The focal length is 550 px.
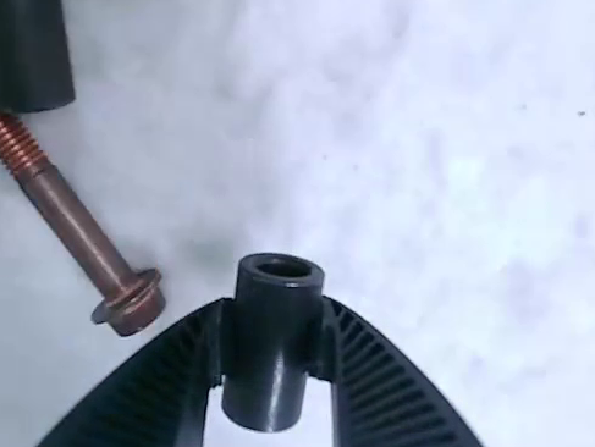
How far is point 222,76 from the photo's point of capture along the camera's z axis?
0.406 ft

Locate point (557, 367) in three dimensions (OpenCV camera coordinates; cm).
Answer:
(7.4, 4.1, 15.9)

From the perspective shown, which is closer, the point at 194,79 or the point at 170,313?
the point at 194,79

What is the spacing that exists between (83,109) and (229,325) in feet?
0.196

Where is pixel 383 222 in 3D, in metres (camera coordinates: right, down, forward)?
(0.022, 0.000, 0.140)

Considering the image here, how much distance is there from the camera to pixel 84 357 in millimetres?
157

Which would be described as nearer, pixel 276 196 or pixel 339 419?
pixel 339 419

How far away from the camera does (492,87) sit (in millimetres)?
126

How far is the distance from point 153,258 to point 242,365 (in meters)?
0.041

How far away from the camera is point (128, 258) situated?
143 mm

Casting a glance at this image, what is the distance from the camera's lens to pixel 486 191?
0.136 metres

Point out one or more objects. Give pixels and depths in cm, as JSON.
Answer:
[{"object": "upright black sleeve", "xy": [275, 336], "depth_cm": 11.5}, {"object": "loose sleeve", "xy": [14, 25], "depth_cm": 10.4}]

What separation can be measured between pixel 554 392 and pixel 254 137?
0.378 ft

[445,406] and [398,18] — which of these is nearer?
[445,406]

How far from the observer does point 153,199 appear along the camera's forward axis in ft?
0.447

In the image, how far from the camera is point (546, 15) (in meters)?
0.119

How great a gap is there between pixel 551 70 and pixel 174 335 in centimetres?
9.9

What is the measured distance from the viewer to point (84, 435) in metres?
0.086
